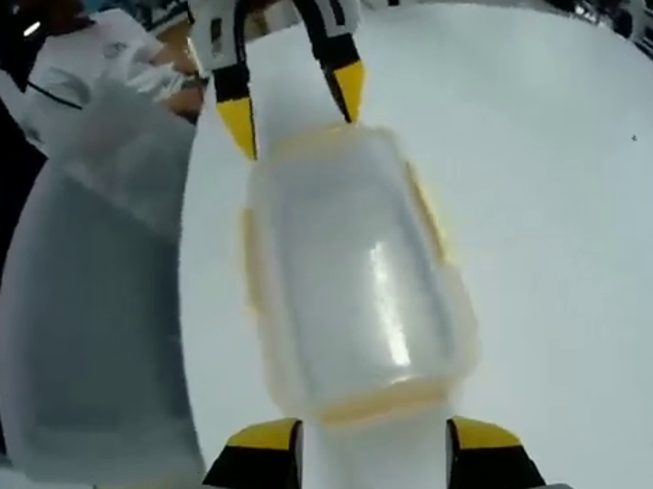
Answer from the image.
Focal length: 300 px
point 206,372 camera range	22 cm
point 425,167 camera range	26 cm
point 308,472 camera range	17 cm
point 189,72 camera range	76 cm
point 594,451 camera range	11 cm
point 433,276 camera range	21 cm
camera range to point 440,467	15 cm
